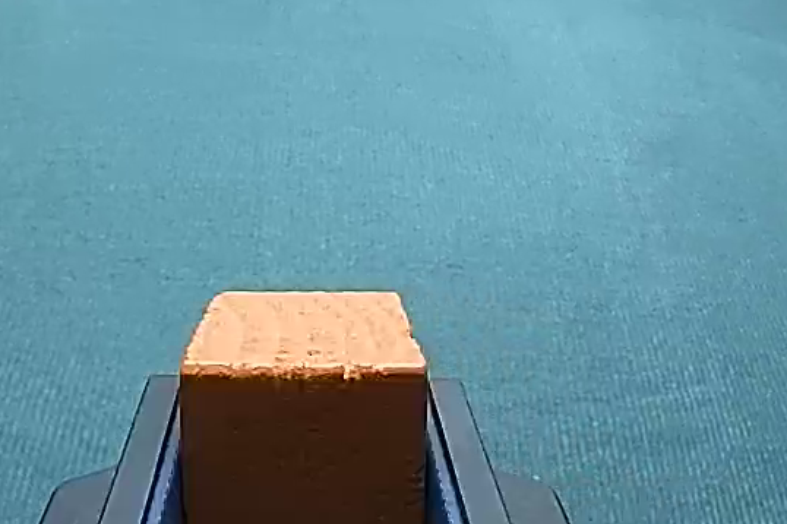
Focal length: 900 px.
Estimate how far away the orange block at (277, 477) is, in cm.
10.1
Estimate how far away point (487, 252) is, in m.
0.274
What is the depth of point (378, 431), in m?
0.096
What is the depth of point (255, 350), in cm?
10.2
